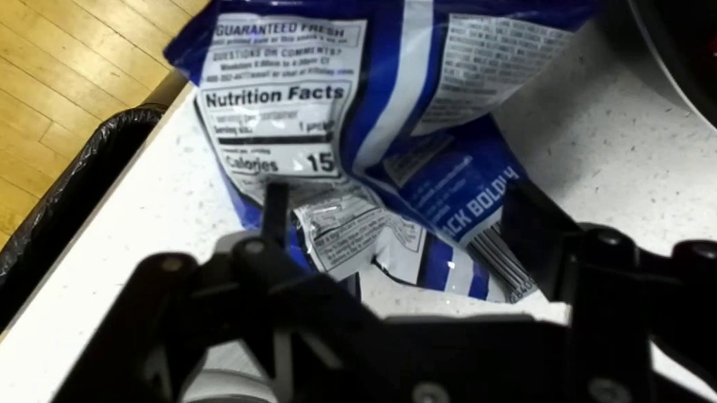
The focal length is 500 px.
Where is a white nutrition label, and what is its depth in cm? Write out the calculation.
Position in the image: (281, 64)
Opposite edges: (267, 177), (287, 16)
Apparent size = √((287 - 267)² + (177 - 16)²) = 162 px
Actual size ≈ 4.7 cm
Depth = focal length × actual size / apparent size = 500 × 4.7 / 162 = 14.5 cm
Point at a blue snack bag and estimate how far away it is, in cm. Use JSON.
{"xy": [351, 74], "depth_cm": 13.2}
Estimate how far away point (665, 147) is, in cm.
22.3
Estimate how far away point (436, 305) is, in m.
0.240
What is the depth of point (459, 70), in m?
0.137
